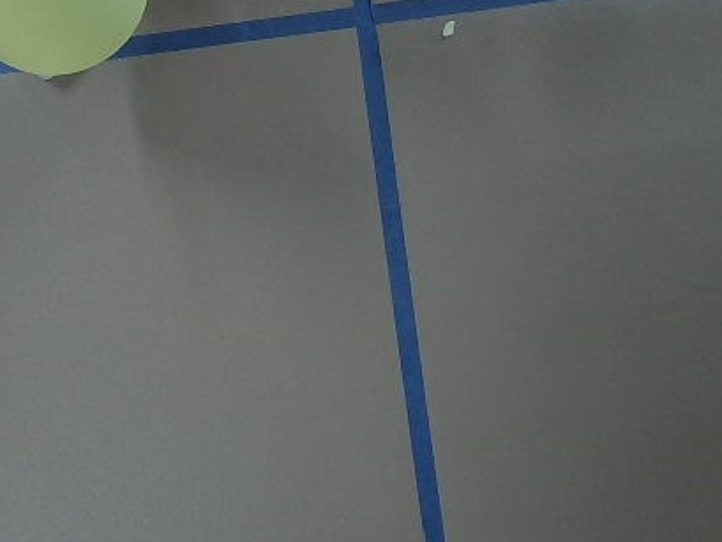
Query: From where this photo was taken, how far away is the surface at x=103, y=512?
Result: around 0.388 metres
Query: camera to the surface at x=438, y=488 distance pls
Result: around 0.400 metres
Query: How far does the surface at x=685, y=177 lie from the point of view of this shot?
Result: around 0.406 metres
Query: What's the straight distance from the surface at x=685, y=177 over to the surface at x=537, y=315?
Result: around 0.097 metres
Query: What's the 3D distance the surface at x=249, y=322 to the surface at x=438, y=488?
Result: around 0.120 metres
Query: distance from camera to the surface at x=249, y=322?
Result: around 0.391 metres
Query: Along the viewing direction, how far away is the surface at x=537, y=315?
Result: around 0.402 metres
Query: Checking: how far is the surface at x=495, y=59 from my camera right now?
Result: around 0.398 metres
